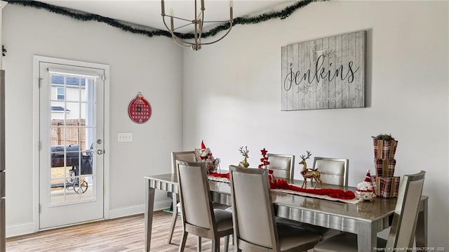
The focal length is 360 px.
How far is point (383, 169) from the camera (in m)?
2.584
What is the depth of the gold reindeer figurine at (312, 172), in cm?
282.8
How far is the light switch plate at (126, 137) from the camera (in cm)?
503.5
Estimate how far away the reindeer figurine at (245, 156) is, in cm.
327.1
